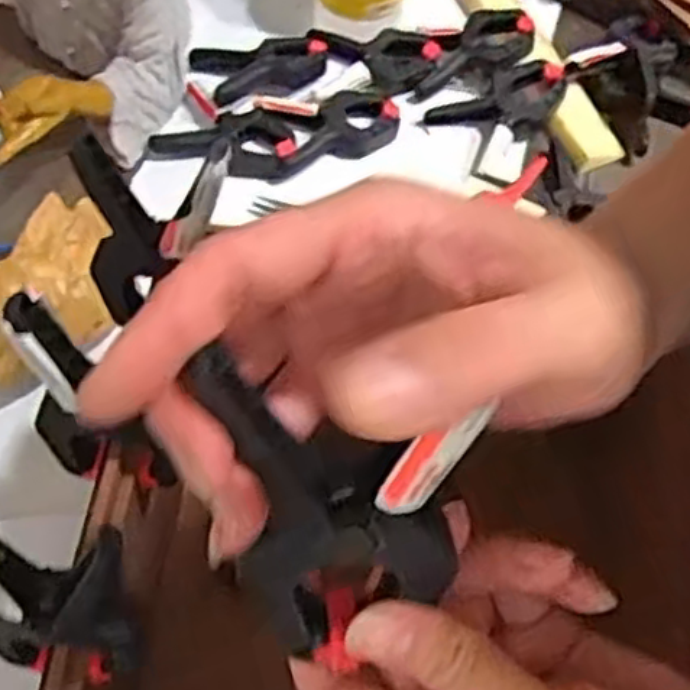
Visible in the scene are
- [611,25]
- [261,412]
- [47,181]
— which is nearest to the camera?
[261,412]

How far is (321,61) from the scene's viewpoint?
767 mm

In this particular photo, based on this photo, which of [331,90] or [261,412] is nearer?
[261,412]

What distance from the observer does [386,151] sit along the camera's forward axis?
753mm

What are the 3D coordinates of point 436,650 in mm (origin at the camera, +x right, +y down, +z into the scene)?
(24, 80, 244)

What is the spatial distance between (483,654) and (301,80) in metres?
0.599

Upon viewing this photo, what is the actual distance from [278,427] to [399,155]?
1.788 ft

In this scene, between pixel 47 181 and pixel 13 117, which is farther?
pixel 47 181

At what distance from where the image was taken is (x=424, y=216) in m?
0.215

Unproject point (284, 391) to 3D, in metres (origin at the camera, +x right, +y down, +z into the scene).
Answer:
(-0.016, 0.012, 0.243)

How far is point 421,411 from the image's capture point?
180 millimetres

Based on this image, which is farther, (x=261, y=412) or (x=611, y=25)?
(x=611, y=25)

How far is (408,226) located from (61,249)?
45.5 centimetres

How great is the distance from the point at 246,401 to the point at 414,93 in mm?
567

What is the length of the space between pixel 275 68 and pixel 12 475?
38.3 cm

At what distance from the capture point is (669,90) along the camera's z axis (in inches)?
31.04

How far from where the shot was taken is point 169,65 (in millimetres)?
721

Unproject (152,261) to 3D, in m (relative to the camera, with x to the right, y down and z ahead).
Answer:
(-0.084, -0.037, 0.403)

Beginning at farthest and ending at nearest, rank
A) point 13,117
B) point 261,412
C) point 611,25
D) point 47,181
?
point 611,25 → point 47,181 → point 13,117 → point 261,412

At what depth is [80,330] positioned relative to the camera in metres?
0.614

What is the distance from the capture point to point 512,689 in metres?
0.237

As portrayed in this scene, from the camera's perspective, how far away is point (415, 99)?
75.8 cm

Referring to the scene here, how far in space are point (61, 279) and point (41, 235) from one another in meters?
0.040
